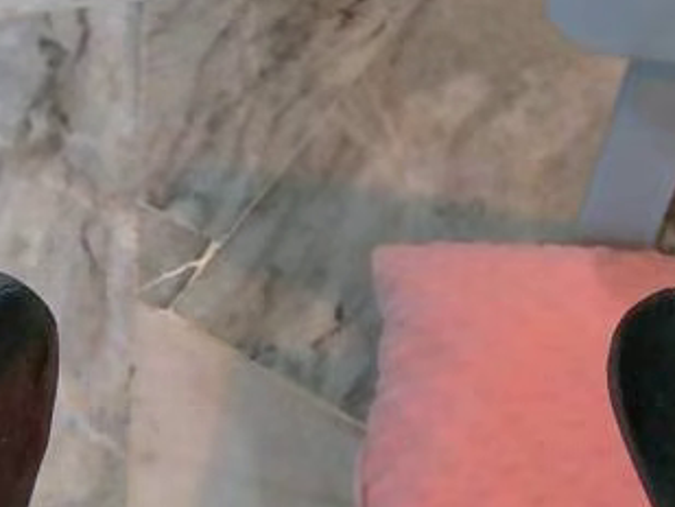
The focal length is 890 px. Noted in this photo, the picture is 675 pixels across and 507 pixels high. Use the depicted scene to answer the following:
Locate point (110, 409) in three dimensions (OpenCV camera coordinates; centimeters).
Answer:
(-22.1, 15.1, 84.1)

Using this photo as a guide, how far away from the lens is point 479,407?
461 millimetres

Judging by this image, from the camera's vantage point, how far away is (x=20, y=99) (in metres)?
1.039

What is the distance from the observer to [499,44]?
42.26 inches

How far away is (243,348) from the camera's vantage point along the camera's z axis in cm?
87.4

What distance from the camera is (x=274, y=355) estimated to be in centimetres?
87.0

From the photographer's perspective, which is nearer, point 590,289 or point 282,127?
point 590,289

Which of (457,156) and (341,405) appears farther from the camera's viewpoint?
(457,156)

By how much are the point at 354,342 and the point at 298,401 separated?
83 mm

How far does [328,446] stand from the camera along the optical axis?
0.822 metres

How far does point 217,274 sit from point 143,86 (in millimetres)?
280

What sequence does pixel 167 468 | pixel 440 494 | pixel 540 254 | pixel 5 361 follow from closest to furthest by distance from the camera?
1. pixel 5 361
2. pixel 440 494
3. pixel 540 254
4. pixel 167 468

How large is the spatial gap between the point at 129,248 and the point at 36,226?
0.112 meters

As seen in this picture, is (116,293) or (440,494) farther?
(116,293)

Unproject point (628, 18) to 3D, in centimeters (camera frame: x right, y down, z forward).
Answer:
(13.9, -11.3, 43.6)

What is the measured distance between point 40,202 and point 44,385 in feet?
3.003

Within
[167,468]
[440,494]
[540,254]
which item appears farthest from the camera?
[167,468]

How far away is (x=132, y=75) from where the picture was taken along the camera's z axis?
1.056 metres

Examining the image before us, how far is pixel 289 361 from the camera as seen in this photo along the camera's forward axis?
86.6 cm

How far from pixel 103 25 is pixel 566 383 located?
2.751 ft

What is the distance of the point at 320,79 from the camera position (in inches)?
41.31

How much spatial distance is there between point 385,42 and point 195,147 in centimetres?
26.9

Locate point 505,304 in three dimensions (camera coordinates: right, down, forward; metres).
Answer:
(0.092, 0.029, 0.497)
